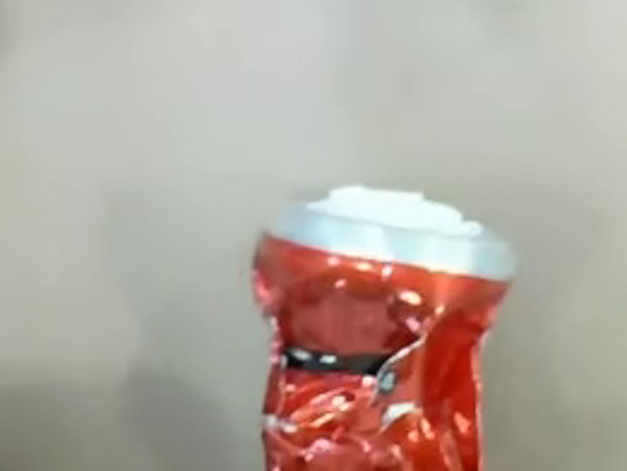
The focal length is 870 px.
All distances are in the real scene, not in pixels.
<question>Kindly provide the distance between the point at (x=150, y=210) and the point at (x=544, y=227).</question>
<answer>approx. 3.5in</answer>
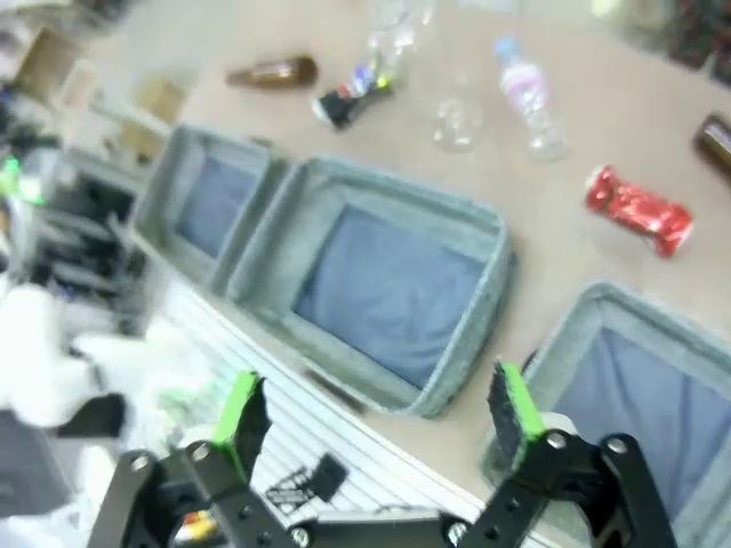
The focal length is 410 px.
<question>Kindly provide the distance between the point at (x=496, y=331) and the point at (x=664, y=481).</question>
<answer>approx. 10.3in</answer>
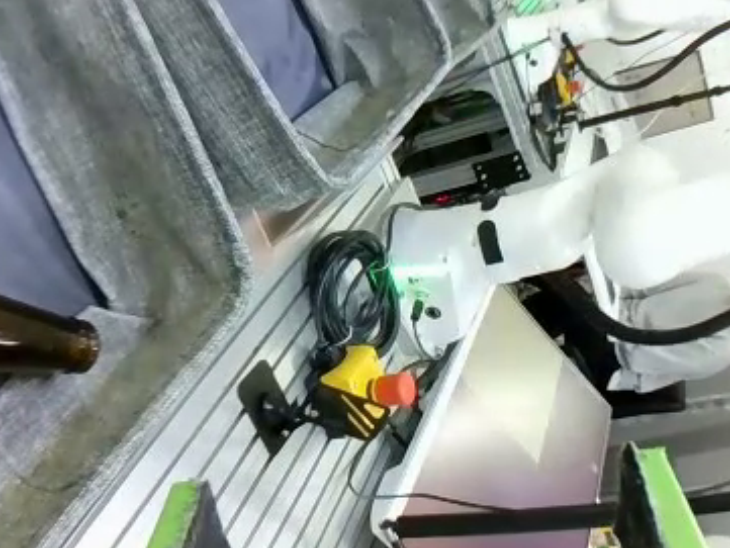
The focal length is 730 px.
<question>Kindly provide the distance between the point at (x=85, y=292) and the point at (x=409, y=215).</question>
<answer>approx. 25.8in</answer>
